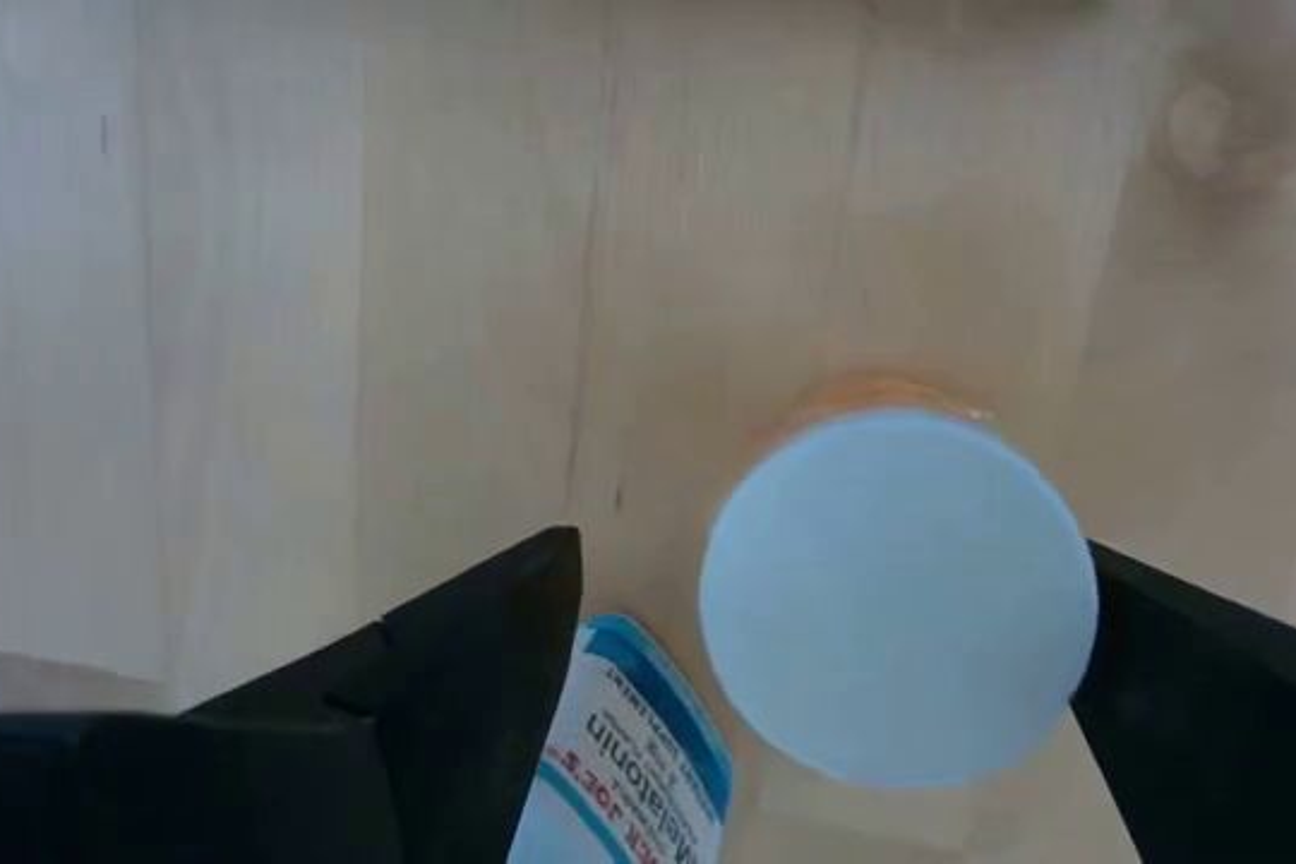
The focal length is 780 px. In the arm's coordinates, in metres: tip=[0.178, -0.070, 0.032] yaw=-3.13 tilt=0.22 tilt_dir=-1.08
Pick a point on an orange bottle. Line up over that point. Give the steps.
Orange bottle: at (898, 596)
Going straight down, the gripper lands at: (810, 575)
Offset right in the image ≈ 0.010 m
Offset up in the image ≈ 0.005 m, after correcting for the viewing angle (in raw pixels, the point is below the landing spot)
Image right, in the arm's axes = (cos(yaw), sin(yaw)) = (cos(-3.13), sin(-3.13)) = (-1.000, -0.012)
Image up, in the arm's axes = (-sin(yaw), cos(yaw)) = (0.012, -1.000)
Move = offset right × image right + offset up × image up = 0.010 × (-1.000, -0.012) + 0.005 × (0.012, -1.000) = (-0.010, -0.005) m
Goal = tip + move = (0.178, -0.070) + (-0.010, -0.005) = (0.168, -0.075) m
Length of the move = √((-0.010)² + (-0.005)²) = 0.011 m
Lined up to begin with (within 0.02 m)? 0.011 < 0.02, so yes
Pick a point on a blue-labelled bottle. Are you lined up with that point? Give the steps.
Blue-labelled bottle: at (625, 769)
Going straight down, the gripper lands at: (810, 575)
Offset right in the image ≈ -0.031 m
Offset up in the image ≈ -0.039 m
Image right, in the arm's axes = (cos(yaw), sin(yaw)) = (cos(-3.13), sin(-3.13)) = (-1.000, -0.012)
Image up, in the arm's axes = (-sin(yaw), cos(yaw)) = (0.012, -1.000)
Move = offset right × image right + offset up × image up = -0.031 × (-1.000, -0.012) + (-0.039) × (0.012, -1.000) = (0.031, 0.039) m
Goal = tip + move = (0.178, -0.070) + (0.031, 0.039) = (0.209, -0.031) m
Length of the move = √(0.031² + 0.039²) = 0.050 m
Lined up (within 0.02 m)? 0.050 ≥ 0.02, so no
